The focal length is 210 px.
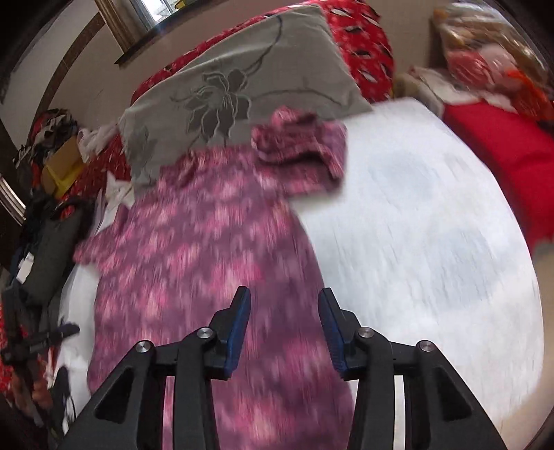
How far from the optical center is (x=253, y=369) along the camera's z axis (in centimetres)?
16.9

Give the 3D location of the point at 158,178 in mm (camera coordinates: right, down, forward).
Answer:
(-294, -141, 443)

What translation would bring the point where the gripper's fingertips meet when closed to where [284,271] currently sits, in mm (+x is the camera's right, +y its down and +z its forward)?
(4, -1, 85)

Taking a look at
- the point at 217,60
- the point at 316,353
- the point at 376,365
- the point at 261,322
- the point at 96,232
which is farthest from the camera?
the point at 96,232

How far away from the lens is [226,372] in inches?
2.57

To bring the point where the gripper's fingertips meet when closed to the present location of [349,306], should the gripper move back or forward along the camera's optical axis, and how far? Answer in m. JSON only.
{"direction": "forward", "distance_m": 0.059}

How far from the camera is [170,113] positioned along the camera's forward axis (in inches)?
15.06

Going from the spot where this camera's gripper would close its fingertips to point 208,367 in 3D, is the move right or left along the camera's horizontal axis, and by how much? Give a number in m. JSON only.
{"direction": "left", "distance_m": 0.027}

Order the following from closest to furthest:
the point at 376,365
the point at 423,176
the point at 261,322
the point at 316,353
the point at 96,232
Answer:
the point at 376,365
the point at 316,353
the point at 261,322
the point at 423,176
the point at 96,232

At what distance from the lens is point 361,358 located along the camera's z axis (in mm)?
66

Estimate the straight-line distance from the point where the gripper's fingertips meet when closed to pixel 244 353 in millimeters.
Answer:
98

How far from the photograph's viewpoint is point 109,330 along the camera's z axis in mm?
249

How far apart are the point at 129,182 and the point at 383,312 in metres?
0.834

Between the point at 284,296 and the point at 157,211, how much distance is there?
0.313 metres

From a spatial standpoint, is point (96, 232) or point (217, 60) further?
point (96, 232)

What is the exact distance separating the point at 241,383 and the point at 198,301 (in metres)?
0.105

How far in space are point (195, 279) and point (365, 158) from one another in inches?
11.38

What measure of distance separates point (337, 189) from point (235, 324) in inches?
8.91

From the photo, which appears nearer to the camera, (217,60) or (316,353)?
(316,353)

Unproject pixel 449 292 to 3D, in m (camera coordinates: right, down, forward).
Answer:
(0.167, 0.055, 0.155)

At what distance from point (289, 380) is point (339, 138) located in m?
0.318

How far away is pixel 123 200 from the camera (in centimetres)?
59.1

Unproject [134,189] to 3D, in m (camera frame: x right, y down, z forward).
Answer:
(-0.398, -0.129, 0.477)

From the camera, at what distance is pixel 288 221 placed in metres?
0.245

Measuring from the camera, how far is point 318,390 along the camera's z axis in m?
0.142

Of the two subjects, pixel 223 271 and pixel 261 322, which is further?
pixel 223 271

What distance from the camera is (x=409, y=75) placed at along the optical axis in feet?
1.526
